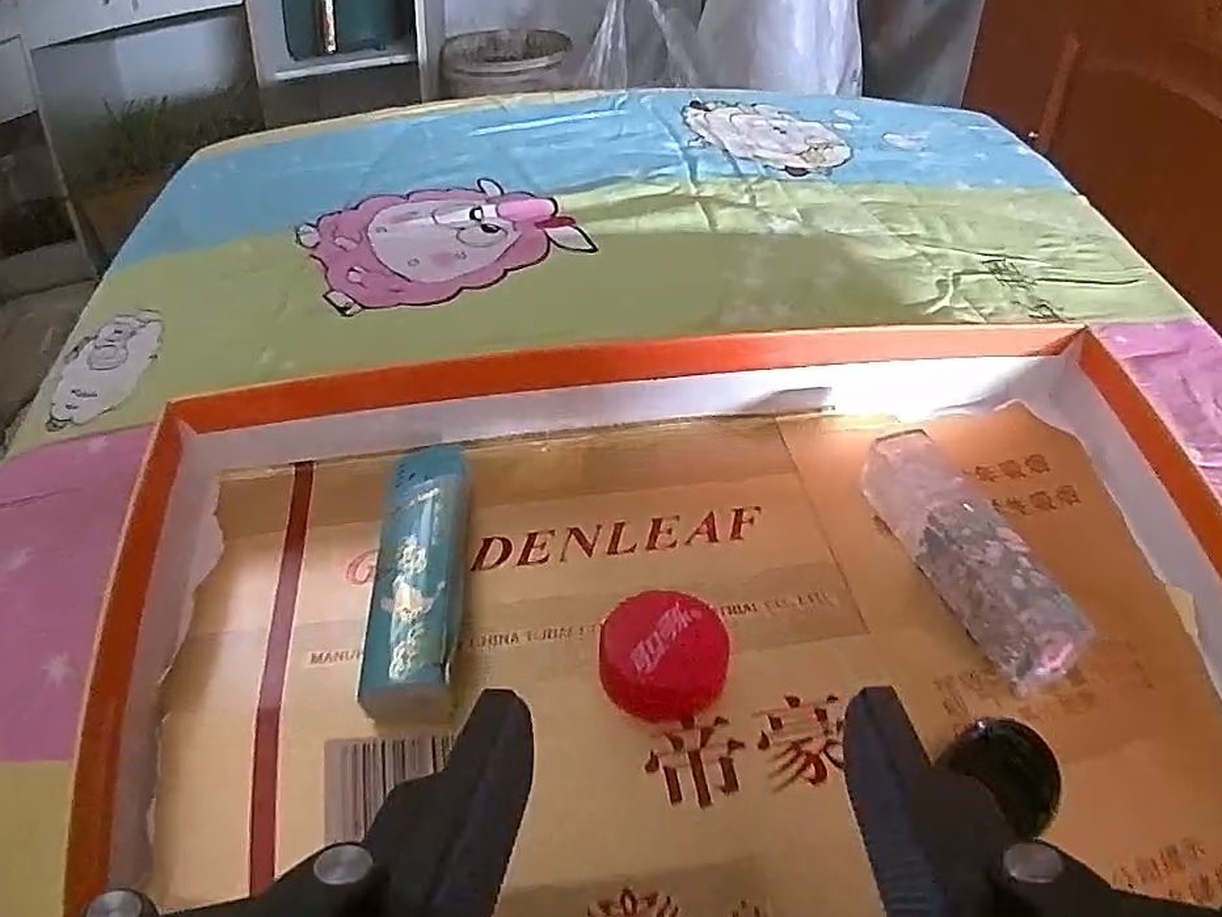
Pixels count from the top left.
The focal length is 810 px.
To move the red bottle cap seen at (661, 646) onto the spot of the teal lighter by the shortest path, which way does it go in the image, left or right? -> left
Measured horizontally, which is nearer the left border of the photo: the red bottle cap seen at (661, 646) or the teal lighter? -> the teal lighter
